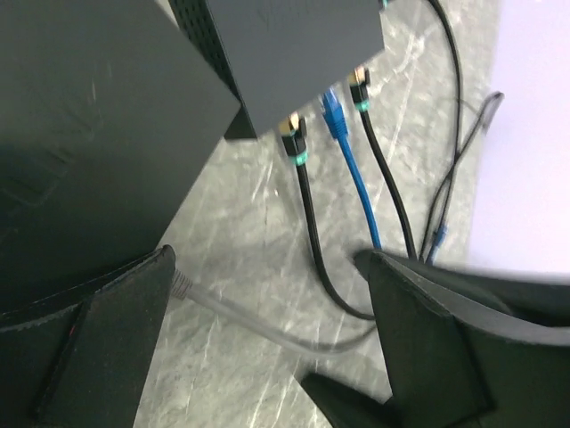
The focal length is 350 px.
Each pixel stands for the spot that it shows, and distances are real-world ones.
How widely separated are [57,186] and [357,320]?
11.88 inches

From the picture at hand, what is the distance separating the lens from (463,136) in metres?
0.562

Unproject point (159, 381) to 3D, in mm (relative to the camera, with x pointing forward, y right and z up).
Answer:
(182, -65, -87)

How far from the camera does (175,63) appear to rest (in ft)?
0.453

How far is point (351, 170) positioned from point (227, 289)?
0.417 ft

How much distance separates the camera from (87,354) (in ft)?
0.281

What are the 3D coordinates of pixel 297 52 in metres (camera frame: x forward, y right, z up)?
(0.193, 0.008, 0.091)

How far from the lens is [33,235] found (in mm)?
109

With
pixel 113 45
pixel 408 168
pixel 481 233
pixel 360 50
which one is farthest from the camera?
pixel 481 233

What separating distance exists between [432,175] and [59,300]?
18.28 inches

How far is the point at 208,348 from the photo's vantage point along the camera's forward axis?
0.205 m

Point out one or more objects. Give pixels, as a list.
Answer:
- grey cable [250,320]
- blue cable [352,169]

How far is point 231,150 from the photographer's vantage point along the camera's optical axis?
0.198 metres

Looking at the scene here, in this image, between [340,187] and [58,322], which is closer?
[58,322]

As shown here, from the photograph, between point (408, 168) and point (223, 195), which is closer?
point (223, 195)

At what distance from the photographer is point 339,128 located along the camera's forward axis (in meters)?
0.247

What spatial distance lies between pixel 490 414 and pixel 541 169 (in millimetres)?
724

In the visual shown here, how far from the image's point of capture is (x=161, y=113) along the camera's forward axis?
0.448 ft
